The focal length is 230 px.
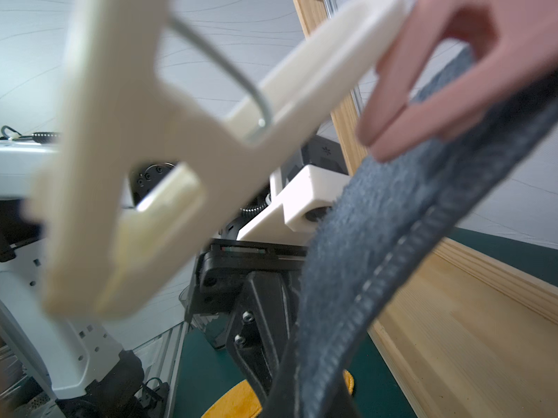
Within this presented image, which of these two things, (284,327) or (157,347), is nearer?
(284,327)

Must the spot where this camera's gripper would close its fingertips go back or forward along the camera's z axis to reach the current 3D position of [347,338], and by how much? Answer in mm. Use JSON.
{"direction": "back", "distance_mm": 39}

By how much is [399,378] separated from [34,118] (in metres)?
0.84

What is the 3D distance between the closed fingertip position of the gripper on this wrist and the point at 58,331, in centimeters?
38.4

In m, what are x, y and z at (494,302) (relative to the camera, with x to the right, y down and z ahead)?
(0.352, 0.143, 0.347)

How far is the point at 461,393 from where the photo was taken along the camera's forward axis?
0.27m

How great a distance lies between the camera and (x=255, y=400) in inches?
15.02

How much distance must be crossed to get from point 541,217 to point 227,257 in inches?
23.17

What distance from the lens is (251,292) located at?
0.506ft

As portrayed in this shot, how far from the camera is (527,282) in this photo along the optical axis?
332 mm

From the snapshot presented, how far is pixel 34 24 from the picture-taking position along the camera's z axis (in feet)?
1.80

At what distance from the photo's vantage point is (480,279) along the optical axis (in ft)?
1.30

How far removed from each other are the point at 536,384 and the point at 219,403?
437mm

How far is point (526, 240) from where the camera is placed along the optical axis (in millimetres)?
436

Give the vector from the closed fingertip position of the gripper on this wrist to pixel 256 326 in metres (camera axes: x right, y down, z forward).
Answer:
(-0.025, 0.024, 0.065)

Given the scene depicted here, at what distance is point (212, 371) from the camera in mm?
480

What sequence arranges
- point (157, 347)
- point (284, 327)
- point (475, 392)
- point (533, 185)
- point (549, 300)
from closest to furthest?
point (284, 327), point (475, 392), point (549, 300), point (533, 185), point (157, 347)

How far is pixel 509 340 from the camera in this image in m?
0.29

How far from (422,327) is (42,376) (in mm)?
550

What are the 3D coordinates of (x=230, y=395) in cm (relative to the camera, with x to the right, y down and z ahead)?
(-7.8, 28.9, 40.9)

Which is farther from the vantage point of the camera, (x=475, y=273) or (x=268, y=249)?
(x=475, y=273)

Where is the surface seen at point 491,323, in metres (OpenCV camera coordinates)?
(0.320, 0.161, 0.322)

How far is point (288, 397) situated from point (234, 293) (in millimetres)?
114

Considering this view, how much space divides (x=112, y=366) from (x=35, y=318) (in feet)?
0.37

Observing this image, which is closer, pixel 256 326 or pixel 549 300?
pixel 256 326

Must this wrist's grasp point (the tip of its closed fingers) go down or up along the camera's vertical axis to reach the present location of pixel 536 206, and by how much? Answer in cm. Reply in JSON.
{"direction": "up", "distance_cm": 5.2}

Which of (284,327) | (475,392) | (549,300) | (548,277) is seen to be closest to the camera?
(284,327)
